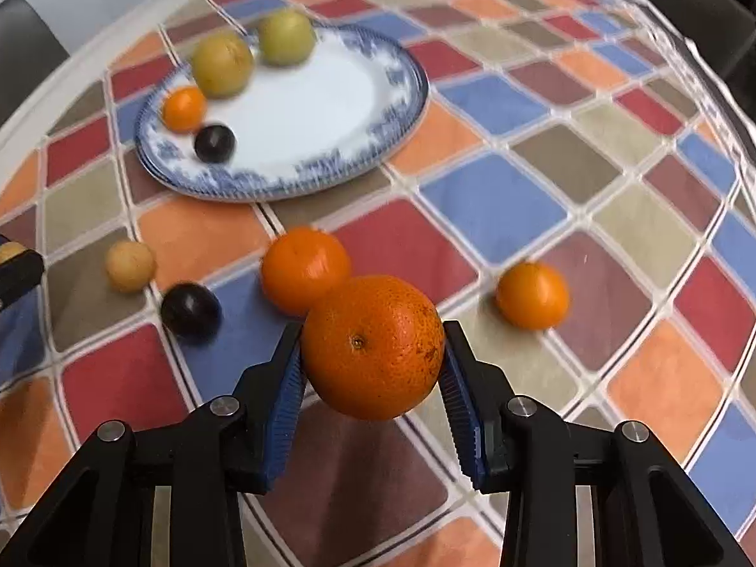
Operator: Considering the gripper fingers open to 6 cm, is the orange at (371, 344) too wide to fit between them? Write 1 for yes and 0 for no.
Robot: 0
Operator: Looking at the orange at (371, 344), would the plate at (311, 125) have to come closer to the camera or go farther from it to end up there?
Robot: closer
Operator: To land on the orange at (371, 344), should the plate at (311, 125) move up or down on screen?
Robot: down
